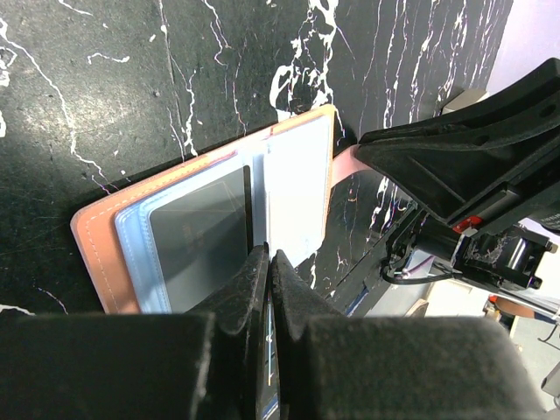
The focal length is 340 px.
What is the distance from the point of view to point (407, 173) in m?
0.241

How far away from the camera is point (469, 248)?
0.431 meters

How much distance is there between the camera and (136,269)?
126 mm

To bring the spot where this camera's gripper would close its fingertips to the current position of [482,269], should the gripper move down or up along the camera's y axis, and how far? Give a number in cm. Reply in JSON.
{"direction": "down", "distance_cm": 5.0}

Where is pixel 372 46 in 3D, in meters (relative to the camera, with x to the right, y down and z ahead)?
(0.065, -0.109, 0.225)

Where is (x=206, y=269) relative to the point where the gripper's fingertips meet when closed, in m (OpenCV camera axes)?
(-0.029, 0.007, 0.007)

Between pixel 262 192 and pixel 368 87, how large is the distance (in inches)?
5.01

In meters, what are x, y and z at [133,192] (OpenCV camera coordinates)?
(-0.050, -0.007, 0.122)

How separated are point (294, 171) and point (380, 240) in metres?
0.245

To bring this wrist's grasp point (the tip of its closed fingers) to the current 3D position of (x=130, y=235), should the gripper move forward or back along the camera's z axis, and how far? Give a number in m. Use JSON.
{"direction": "back", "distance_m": 0.028}

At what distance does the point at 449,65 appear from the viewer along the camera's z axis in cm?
36.6

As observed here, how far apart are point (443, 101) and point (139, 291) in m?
0.397

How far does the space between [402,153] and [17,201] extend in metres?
0.212

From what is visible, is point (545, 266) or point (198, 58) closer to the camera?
point (198, 58)

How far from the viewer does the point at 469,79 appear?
0.454 meters

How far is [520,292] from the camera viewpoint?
0.402m

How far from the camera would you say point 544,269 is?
0.386 meters

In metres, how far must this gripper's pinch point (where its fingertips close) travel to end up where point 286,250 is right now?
0.062

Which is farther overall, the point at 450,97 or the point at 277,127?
the point at 450,97

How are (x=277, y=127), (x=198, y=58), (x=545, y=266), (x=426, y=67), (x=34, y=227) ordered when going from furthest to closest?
(x=545, y=266) → (x=426, y=67) → (x=277, y=127) → (x=198, y=58) → (x=34, y=227)

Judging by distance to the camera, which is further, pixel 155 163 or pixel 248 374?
pixel 155 163

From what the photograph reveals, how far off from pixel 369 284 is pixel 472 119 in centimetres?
26.3

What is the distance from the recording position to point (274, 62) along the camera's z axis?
160 mm

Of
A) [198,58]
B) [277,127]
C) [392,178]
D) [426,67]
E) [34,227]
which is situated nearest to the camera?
[34,227]

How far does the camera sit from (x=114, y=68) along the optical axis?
0.348 feet

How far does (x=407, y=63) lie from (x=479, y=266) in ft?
0.885

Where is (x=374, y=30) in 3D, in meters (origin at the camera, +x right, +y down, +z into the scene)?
(0.065, -0.118, 0.220)
